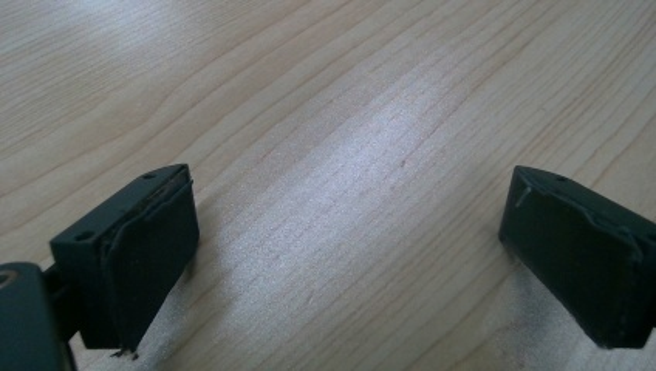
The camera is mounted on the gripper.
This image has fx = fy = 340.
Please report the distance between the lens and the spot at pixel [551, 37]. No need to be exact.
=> ~132 mm
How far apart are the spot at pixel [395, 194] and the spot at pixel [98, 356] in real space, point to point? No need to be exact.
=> ~88 mm
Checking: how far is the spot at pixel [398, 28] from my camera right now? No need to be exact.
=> ~133 mm
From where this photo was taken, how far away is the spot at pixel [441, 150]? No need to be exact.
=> ~111 mm
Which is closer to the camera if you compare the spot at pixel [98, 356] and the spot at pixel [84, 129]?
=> the spot at pixel [98, 356]
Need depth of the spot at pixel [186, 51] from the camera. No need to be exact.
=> ~126 mm
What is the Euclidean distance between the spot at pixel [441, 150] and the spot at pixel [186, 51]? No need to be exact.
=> ~100 mm
